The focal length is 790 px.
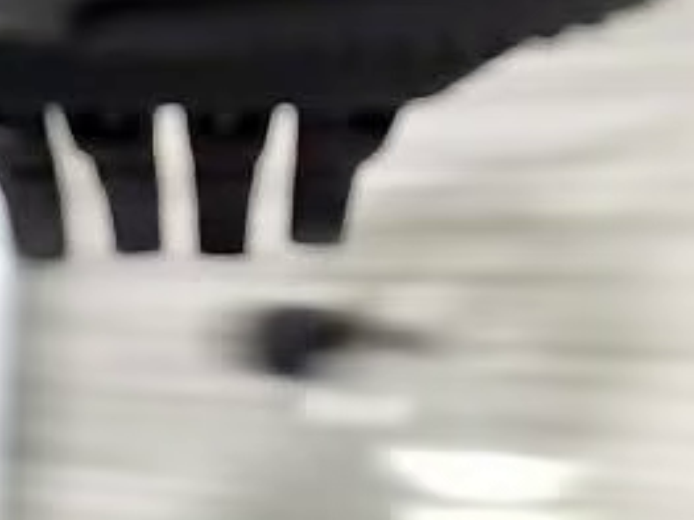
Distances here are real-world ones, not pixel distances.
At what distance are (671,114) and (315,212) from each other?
59.2 cm

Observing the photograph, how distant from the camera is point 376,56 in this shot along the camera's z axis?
0.067 m

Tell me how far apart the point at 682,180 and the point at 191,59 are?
0.649m

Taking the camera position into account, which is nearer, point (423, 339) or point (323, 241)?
point (323, 241)

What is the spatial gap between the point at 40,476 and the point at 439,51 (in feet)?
2.506

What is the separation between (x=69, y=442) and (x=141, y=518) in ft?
0.346

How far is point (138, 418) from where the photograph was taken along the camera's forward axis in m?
0.759

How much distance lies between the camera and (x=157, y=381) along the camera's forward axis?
2.472ft

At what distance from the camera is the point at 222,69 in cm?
6.7

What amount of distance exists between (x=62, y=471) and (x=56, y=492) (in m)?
0.021

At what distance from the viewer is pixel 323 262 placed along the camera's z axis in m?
0.716

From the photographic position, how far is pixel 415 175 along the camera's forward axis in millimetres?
697

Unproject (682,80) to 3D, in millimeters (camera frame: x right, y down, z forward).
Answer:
(249, -136, 653)

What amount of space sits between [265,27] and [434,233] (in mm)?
640

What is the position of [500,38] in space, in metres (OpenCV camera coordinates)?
(0.012, -0.018, 0.065)

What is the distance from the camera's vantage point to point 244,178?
11.4cm

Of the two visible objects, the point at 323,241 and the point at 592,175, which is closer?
the point at 323,241

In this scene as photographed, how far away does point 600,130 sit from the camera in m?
0.666

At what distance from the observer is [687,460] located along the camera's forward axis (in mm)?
668

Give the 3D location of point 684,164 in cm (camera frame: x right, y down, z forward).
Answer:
(25.2, -7.2, 65.5)
